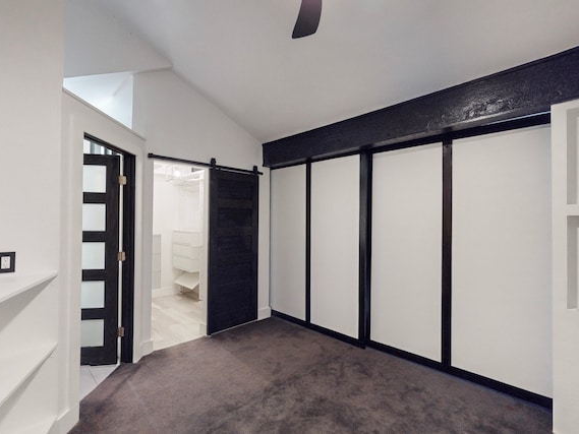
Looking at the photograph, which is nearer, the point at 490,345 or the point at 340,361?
the point at 490,345

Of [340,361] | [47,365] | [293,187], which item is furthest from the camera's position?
[293,187]

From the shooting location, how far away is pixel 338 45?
2.26 m

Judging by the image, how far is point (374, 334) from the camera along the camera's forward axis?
3138 mm

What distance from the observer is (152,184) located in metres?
3.12

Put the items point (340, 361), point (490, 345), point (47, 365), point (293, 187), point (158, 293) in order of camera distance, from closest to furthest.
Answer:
point (47, 365) < point (490, 345) < point (340, 361) < point (293, 187) < point (158, 293)

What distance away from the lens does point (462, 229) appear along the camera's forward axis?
2.53m

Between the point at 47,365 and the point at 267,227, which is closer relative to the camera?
the point at 47,365

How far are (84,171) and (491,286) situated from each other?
3.87m

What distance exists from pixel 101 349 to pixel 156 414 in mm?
1107

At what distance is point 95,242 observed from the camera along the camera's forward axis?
9.35 feet

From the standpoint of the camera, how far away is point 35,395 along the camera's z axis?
178 centimetres

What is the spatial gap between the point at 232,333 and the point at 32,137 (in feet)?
9.20

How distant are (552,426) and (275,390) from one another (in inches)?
78.8

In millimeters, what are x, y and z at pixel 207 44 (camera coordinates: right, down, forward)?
(-763, -1617, 2699)

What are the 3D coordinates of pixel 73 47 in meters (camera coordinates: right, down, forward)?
(-2.01, -1.59, 2.75)

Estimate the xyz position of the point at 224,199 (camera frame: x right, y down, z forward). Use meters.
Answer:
(-0.83, -0.22, 3.69)

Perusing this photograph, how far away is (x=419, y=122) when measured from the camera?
2.52 metres

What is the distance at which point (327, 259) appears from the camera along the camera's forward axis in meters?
3.57

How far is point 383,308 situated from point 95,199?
3.13m

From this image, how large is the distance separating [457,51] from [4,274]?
322 centimetres

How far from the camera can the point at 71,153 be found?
203 cm

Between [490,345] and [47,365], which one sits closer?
[47,365]
